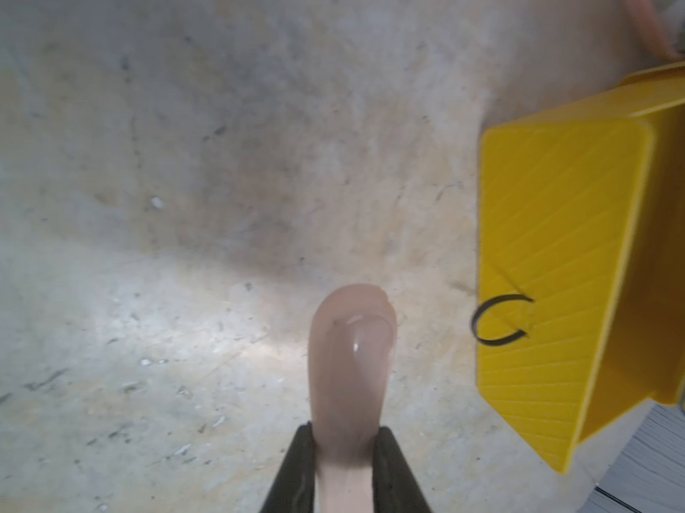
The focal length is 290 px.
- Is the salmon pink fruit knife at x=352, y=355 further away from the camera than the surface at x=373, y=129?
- No
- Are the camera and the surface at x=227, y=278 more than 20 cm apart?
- No
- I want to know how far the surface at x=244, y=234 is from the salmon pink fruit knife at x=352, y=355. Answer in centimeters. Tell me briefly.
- Approximately 7 cm.
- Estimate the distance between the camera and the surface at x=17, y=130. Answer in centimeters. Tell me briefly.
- I'd estimate 8 cm.
